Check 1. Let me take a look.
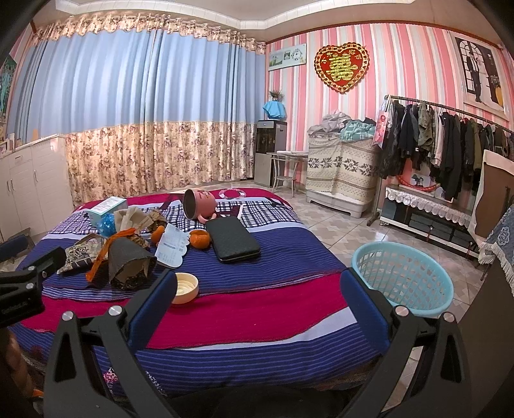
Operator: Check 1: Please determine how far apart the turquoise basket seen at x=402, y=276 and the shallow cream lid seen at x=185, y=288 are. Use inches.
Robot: 19.9 inches
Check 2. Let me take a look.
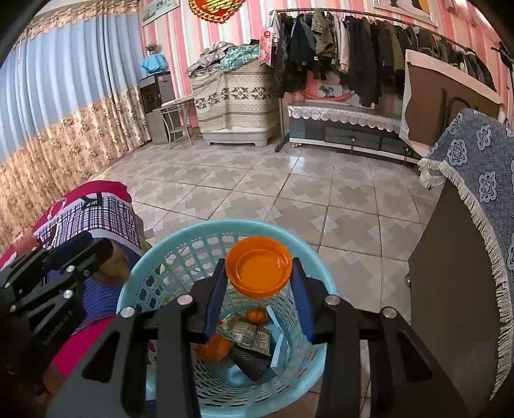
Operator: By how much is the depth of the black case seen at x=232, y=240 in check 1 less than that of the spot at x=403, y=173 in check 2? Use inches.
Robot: 35.9 inches
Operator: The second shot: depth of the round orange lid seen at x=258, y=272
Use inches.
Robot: 4.7 inches
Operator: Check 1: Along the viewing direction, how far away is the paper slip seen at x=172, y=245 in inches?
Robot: 13.3 inches
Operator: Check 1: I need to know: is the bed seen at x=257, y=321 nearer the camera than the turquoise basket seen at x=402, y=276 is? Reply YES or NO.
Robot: YES
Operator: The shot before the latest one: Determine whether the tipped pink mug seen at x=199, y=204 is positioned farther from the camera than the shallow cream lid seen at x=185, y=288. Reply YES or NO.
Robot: YES
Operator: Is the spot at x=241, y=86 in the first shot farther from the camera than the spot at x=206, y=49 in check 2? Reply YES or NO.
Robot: YES
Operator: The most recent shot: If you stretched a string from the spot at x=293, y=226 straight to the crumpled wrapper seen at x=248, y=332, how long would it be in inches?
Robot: 27.6 inches
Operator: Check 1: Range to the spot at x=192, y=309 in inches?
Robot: 9.0 inches
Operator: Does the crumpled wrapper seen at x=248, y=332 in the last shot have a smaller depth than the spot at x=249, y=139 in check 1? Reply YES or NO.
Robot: YES
